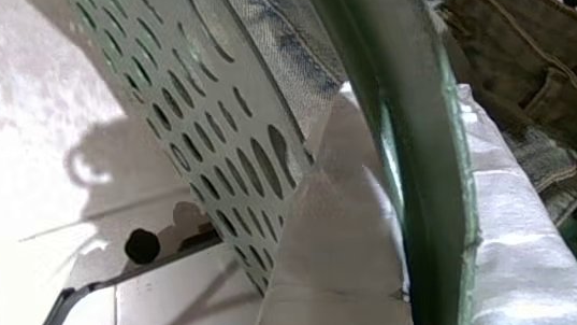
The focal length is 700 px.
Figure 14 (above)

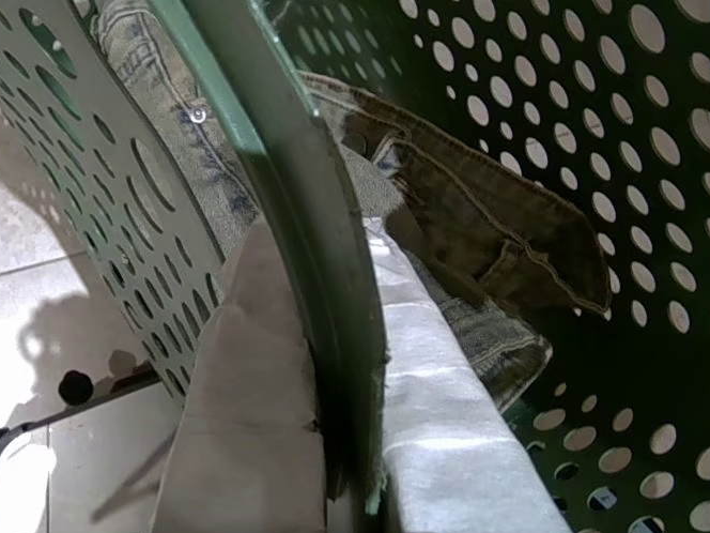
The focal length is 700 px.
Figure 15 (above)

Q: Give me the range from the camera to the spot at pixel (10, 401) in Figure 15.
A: 0.619 m.
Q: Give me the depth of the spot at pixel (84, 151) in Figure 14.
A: 0.691 m.
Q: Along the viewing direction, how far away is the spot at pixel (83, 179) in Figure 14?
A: 0.689 m.
